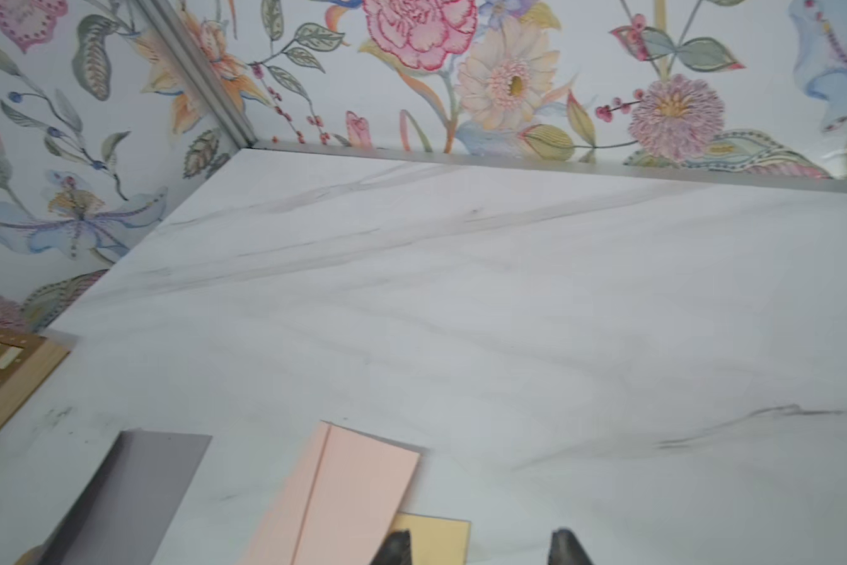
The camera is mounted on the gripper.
<question>whats the distance to the grey letter paper at [101, 543] from the gripper fingers
(in mm) A rough figure will do.</question>
<answer>419 millimetres</answer>
<question>Along the gripper's pointing direction, would the pink envelope at [312, 562] lie beyond a 200 millimetres advance? (yes/no)</question>
<answer>No</answer>
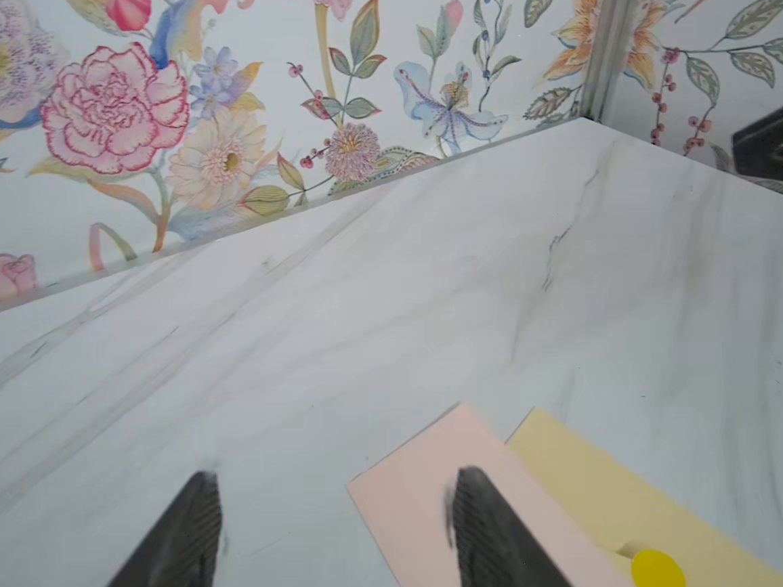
<question>whats the distance to the yellow envelope at [717, 546] from the gripper fingers
(in mm) A rough figure will do.</question>
<answer>313 millimetres</answer>
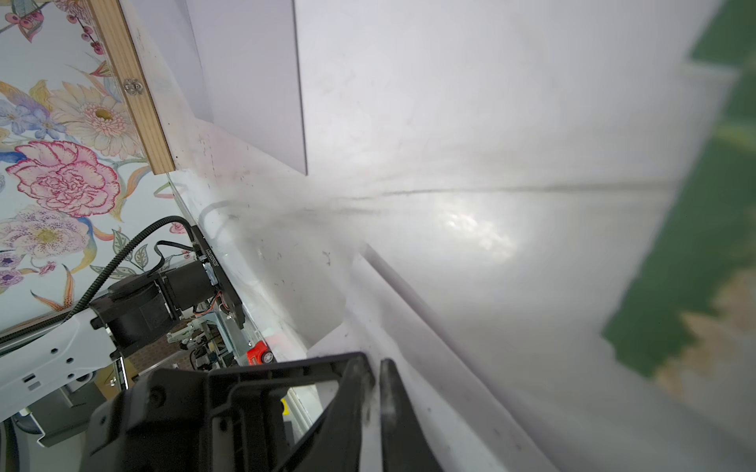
<question>whats the distance to the letter paper at [425, 360] from the gripper fingers
(in mm) A rough figure will do.</question>
<answer>21 millimetres</answer>
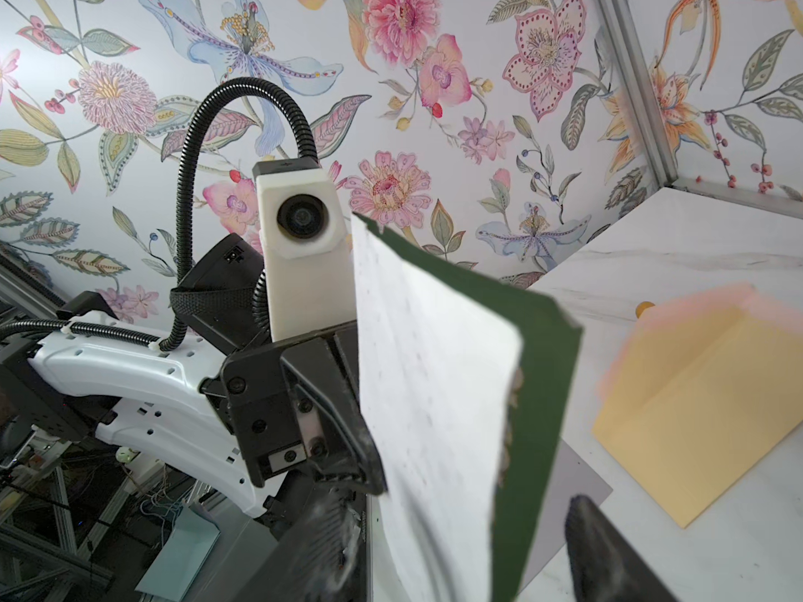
<question>whats the distance to the yellow envelope at [725, 403] from the gripper fingers
(in mm) A rough figure will do.</question>
<answer>406 millimetres</answer>
